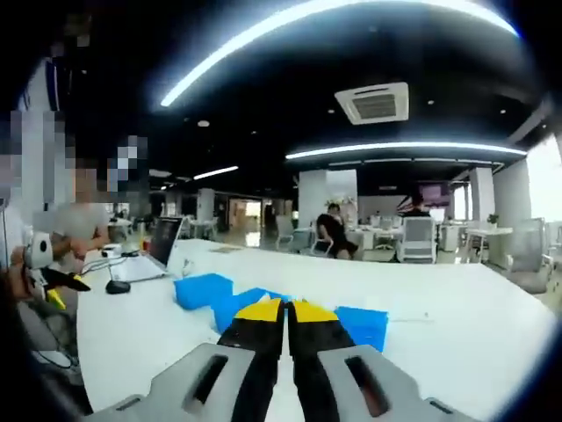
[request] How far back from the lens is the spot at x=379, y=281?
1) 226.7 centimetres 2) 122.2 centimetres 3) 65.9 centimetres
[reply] 3) 65.9 centimetres
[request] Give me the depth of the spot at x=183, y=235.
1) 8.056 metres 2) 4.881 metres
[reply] 2) 4.881 metres
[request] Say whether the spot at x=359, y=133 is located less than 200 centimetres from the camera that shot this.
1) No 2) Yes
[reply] 1) No
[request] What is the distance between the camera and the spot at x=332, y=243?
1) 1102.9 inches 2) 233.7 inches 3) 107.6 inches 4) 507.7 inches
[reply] 3) 107.6 inches
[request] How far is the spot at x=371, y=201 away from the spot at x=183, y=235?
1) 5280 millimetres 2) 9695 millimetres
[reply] 1) 5280 millimetres
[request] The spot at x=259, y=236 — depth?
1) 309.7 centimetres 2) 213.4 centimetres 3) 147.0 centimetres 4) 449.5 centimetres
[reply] 4) 449.5 centimetres
